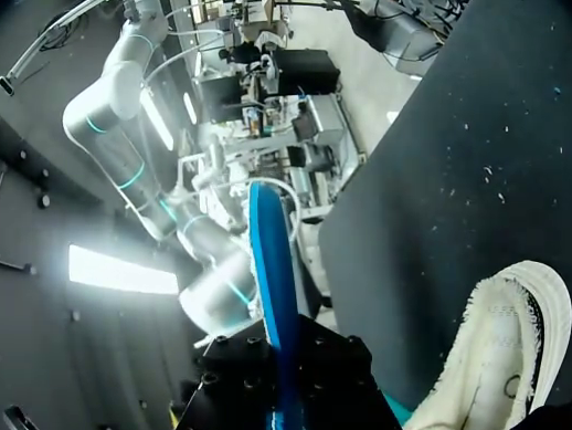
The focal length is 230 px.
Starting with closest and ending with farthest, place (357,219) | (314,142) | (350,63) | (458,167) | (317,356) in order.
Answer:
1. (317,356)
2. (458,167)
3. (357,219)
4. (350,63)
5. (314,142)

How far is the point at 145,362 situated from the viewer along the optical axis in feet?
8.545

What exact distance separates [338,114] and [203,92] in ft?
3.953

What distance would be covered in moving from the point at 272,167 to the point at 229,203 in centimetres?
277.7

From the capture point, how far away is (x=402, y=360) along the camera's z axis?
25.5cm

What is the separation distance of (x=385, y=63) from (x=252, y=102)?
1.274 metres

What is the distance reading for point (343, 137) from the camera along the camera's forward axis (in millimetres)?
1837

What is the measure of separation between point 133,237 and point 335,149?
305.3 centimetres

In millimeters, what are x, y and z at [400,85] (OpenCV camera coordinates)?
(650, -758, 1080)

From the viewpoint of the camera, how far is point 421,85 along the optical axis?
16.7 cm

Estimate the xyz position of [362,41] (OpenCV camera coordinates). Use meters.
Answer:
(0.539, -1.255, 1.264)

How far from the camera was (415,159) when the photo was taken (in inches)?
8.11

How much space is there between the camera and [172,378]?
10.422 feet

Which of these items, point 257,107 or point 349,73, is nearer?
point 349,73

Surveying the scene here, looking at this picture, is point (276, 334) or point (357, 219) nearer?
point (276, 334)

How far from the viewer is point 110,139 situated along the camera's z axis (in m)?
0.383

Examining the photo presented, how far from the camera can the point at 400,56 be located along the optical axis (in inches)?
25.25
